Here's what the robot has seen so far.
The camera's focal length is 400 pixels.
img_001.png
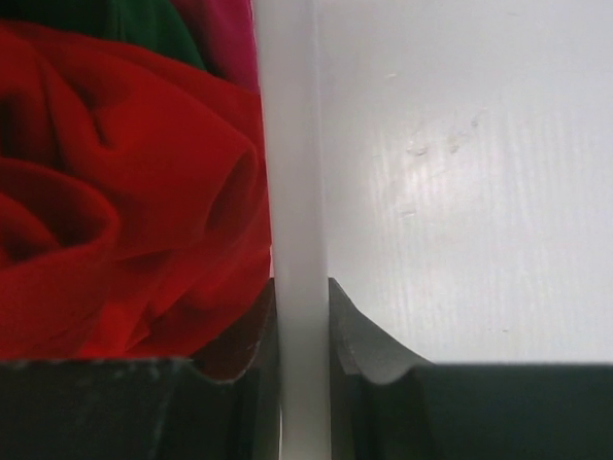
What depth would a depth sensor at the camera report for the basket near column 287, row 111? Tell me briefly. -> Somewhere near 0.097 metres.
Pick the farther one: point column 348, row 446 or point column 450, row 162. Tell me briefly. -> point column 450, row 162
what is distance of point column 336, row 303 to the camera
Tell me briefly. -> It's 0.115 metres away.
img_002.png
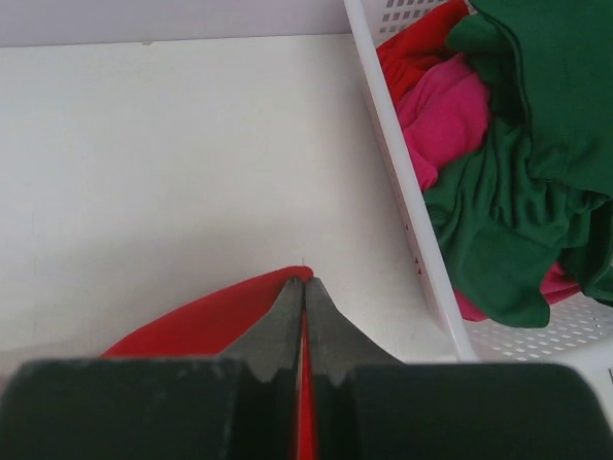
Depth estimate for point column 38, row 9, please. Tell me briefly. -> Roughly 0.344 metres.
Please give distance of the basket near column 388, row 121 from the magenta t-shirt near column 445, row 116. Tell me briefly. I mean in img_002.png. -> 0.044 metres
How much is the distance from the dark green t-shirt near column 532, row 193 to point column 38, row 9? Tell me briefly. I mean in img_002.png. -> 0.426 metres
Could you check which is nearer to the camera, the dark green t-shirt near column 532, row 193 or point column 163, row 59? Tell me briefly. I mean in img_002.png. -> Closer: the dark green t-shirt near column 532, row 193
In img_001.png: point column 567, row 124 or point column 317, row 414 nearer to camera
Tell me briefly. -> Should be point column 317, row 414.
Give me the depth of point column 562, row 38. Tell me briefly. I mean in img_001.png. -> It's 0.192 metres away.
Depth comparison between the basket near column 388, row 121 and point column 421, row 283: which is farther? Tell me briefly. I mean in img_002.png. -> Point column 421, row 283 is further.
